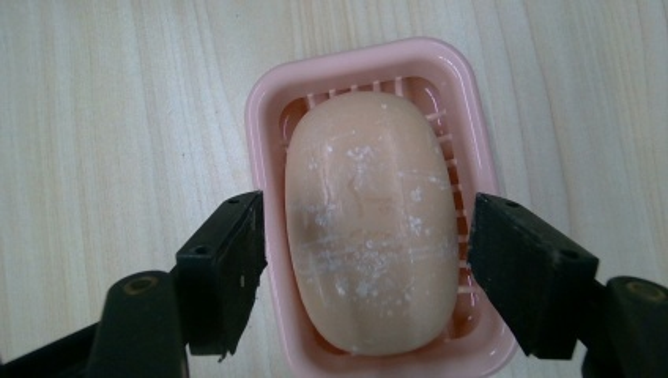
Distance between the peach oval soap bar at column 372, row 219 and the pink soap dish at column 416, row 68 please
(in inches) Tell me briefly. About 2.3 in apart.
How wide is the peach oval soap bar where the fingers would close on it? (in inches) Tell me briefly. Somewhere near 2.2 in.
Give the depth of the peach oval soap bar relative to the camera. (in inches) Tell me briefly. Estimated at 4.3 in.
Report the depth value at the pink soap dish. (in inches) Tell me briefly. Depth: 4.9 in.
Need the peach oval soap bar's length. (in inches) Tell me briefly. Approximately 3.4 in.
